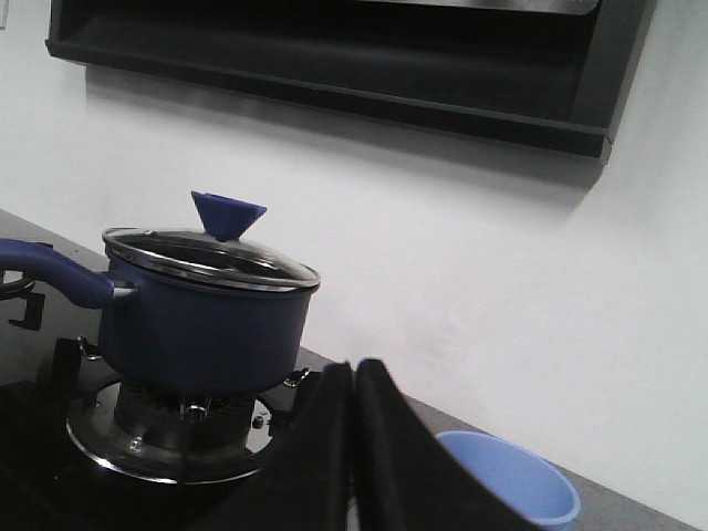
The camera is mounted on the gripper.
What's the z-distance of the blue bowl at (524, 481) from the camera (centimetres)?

32.5 cm.

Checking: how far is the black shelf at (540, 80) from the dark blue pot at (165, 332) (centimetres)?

41.4 cm.

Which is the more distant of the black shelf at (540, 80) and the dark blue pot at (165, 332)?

The black shelf.

